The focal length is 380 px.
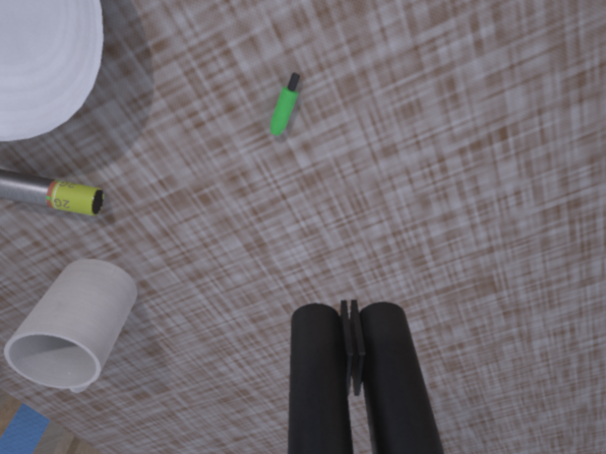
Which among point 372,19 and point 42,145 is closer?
point 372,19

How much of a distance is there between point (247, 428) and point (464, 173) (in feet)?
1.313

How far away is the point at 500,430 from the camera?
49.6 centimetres

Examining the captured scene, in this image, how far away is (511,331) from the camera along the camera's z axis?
0.389m

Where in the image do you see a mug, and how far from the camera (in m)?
(77, 318), 0.277 m

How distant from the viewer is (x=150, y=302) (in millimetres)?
355

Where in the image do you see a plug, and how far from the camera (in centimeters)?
(285, 106), 24.5 centimeters

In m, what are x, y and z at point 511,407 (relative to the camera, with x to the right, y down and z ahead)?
(0.257, 0.222, 0.467)

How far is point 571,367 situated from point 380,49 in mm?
413

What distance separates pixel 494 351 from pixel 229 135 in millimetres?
353

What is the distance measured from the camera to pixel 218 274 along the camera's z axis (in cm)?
33.8

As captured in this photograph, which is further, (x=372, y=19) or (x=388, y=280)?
(x=388, y=280)

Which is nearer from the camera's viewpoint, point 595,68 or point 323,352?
point 323,352

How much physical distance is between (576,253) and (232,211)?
0.300 metres

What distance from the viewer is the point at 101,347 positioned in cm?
28.2

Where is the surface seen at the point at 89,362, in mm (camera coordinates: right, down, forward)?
(-173, 110, 311)

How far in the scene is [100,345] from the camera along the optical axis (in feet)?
0.923

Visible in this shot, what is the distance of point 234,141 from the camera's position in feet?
0.882

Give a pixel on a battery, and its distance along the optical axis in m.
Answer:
(44, 192), 0.267 m

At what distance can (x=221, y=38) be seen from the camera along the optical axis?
23.1 centimetres
